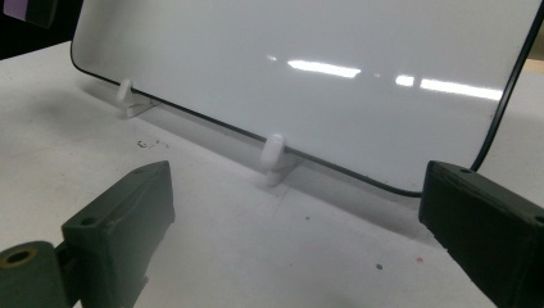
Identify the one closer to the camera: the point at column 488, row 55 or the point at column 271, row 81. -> The point at column 488, row 55
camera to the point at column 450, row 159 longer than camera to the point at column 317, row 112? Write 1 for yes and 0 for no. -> 0
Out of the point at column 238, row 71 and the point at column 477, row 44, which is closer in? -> The point at column 477, row 44
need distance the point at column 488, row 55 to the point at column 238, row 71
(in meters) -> 0.143 meters
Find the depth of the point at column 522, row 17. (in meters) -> 0.126 meters
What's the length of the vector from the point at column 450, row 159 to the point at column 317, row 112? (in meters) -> 0.074 meters
